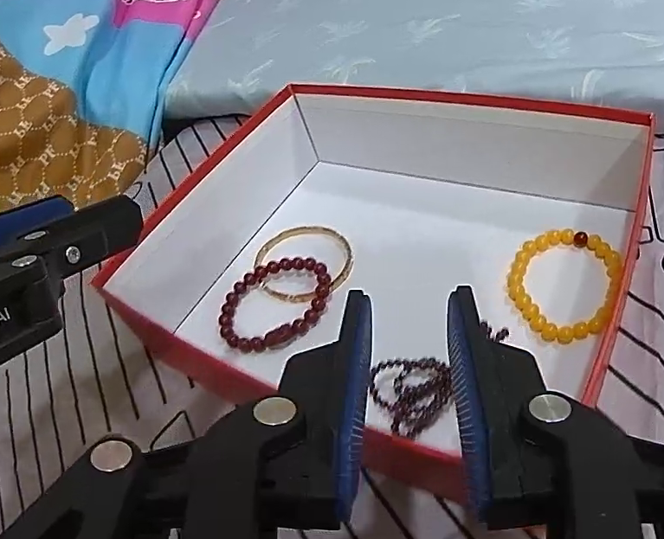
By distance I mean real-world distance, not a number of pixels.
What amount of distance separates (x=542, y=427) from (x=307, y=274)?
0.24m

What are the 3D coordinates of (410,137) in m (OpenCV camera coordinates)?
(0.047, -0.079, 0.313)

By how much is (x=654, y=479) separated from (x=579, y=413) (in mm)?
16

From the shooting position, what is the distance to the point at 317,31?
44.7 centimetres

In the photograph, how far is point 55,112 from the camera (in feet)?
1.44

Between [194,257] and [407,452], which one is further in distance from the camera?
[194,257]

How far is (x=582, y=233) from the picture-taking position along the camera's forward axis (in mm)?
256

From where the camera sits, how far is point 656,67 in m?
0.28

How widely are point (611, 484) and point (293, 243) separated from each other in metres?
0.28

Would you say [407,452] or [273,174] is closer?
[407,452]

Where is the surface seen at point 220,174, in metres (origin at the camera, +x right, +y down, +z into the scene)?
(-0.067, -0.054, 0.310)

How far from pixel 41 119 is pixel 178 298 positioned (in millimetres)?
262

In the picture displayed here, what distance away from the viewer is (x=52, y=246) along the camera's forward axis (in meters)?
0.15

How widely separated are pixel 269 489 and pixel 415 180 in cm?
28.3

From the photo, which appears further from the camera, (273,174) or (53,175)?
(53,175)

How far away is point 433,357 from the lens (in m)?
0.25

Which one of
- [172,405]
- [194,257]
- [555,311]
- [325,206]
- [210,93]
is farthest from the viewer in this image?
[210,93]

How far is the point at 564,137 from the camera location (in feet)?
0.82

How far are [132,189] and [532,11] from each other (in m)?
0.36

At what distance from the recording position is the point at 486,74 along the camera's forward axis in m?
0.33

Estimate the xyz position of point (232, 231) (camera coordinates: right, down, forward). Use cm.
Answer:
(-6.2, -2.2, 32.9)

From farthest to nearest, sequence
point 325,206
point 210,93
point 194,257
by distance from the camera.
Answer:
point 210,93
point 325,206
point 194,257

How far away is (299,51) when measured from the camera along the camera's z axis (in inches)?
16.90
